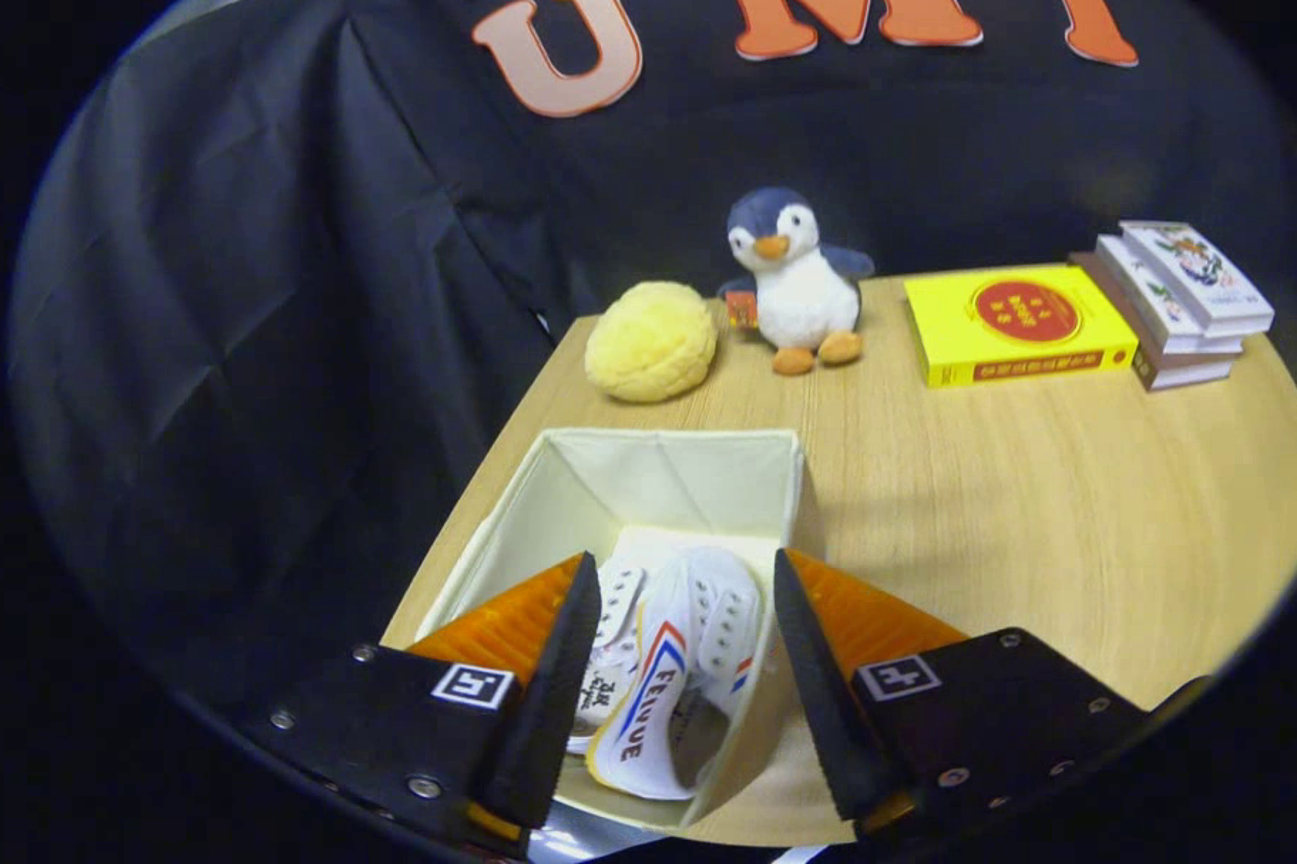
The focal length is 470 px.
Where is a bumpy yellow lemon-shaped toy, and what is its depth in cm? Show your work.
Position in the image: (648, 356)
Edges: (587, 342), (715, 342)
Size in the image = 715 - 587 = 128 px
Physical size ≈ 14.8 cm
Distance from the camera = focal length × physical size / size in the image = 470 × 14.8 / 128 = 54.3 cm
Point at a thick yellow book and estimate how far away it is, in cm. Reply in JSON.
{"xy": [1015, 320], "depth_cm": 41.9}
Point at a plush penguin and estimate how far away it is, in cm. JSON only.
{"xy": [807, 296], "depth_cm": 48.9}
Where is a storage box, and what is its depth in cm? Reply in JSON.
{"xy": [648, 491], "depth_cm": 34.0}
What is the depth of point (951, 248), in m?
0.61
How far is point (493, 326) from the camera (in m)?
0.97
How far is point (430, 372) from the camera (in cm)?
93.7
